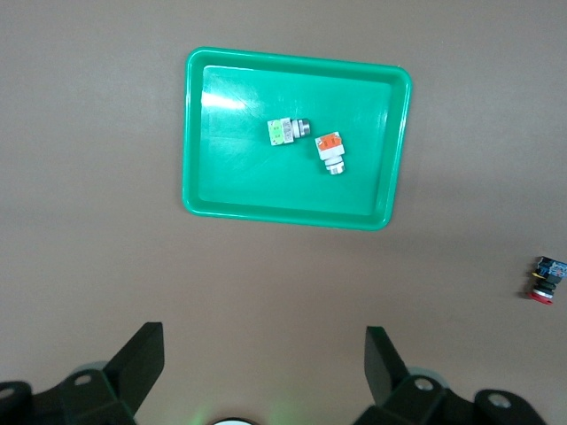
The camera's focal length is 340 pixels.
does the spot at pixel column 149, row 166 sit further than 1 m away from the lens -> No
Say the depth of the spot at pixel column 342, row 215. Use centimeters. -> I'd estimate 57.4 cm.
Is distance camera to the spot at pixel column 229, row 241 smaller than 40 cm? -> No
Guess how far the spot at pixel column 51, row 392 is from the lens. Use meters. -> I'd estimate 0.106 m.
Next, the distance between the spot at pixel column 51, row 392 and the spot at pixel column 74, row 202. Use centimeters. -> Estimated: 54.3 cm.
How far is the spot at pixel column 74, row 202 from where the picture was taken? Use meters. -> Roughly 0.566 m from the viewpoint.
